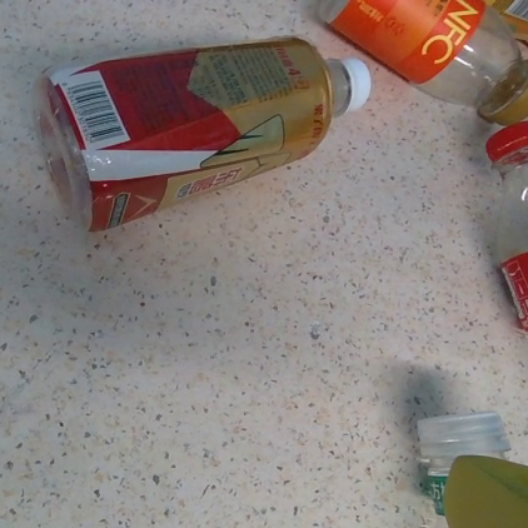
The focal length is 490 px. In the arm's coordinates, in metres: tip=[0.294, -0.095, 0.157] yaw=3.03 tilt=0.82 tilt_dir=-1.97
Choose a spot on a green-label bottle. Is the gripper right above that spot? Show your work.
Green-label bottle: at (466, 442)
Going straight down, the gripper lands at: (111, 462)
Error right in the image ~ 0.163 m
Error up in the image ~ 0.009 m
Image right, in the arm's axes = (cos(yaw), sin(yaw)) = (cos(3.03), sin(3.03)) = (-0.994, 0.111)
Image up, in the arm's axes = (-sin(yaw), cos(yaw)) = (-0.111, -0.994)
Move = error right * image right + error up * image up = 0.163 * (-0.994, 0.111) + 0.009 * (-0.111, -0.994) = (-0.163, 0.009) m
Goal = tip + move = (0.294, -0.095) + (-0.163, 0.009) = (0.131, -0.086) m
Length of the move = sqrt((-0.163)**2 + 0.009**2) = 0.163 m
Lined up (within 0.02 m)? 0.163 >= 0.02, so no
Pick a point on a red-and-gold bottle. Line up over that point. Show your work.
Red-and-gold bottle: at (195, 124)
Going straight down, the gripper lands at: (111, 462)
Error right in the image ~ 0.021 m
Error up in the image ~ 0.142 m
Image right, in the arm's axes = (cos(yaw), sin(yaw)) = (cos(3.03), sin(3.03)) = (-0.994, 0.111)
Image up, in the arm's axes = (-sin(yaw), cos(yaw)) = (-0.111, -0.994)
Move = error right * image right + error up * image up = 0.021 * (-0.994, 0.111) + 0.142 * (-0.111, -0.994) = (-0.037, -0.139) m
Goal = tip + move = (0.294, -0.095) + (-0.037, -0.139) = (0.257, -0.234) m
Length of the move = sqrt((-0.037)**2 + (-0.139)**2) = 0.144 m
Lined up before moving (within 0.02 m)? 0.144 >= 0.02, so no
